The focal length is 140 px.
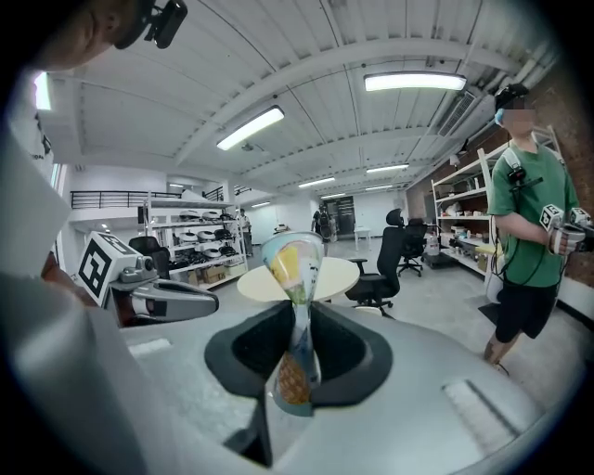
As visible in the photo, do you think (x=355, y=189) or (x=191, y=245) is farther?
(x=355, y=189)

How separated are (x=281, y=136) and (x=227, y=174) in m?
1.894

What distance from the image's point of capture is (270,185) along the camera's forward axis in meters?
4.851

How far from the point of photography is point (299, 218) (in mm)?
5160

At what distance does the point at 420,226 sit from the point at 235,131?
350.6 centimetres

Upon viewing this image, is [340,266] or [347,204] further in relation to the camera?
[347,204]

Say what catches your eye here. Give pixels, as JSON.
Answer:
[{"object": "can", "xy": [295, 279]}]

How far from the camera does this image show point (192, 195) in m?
5.849

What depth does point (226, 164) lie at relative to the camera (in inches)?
117.18

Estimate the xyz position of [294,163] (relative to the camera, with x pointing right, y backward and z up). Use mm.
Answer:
(-180, -3530, 1862)

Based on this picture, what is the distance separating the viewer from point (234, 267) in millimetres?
2907

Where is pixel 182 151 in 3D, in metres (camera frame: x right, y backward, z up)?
(-2.179, -1.881, 1.489)

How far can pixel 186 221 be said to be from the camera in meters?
2.100

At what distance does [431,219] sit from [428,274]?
99.02 inches

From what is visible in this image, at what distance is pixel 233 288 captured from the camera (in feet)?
8.357

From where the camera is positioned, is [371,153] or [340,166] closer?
[371,153]

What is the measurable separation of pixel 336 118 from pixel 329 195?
355.9 centimetres

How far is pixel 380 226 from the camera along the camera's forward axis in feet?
17.309
